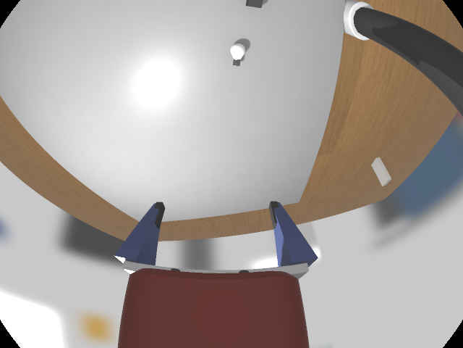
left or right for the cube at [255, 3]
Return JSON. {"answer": "right"}
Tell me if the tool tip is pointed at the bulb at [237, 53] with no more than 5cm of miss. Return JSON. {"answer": false}
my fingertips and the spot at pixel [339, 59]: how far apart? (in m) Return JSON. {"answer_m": 0.398}
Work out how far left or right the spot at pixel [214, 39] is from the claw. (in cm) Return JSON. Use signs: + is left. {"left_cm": 1.2}
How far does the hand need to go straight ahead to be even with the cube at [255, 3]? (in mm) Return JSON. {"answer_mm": 216}
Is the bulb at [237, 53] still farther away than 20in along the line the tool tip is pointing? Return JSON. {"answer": false}
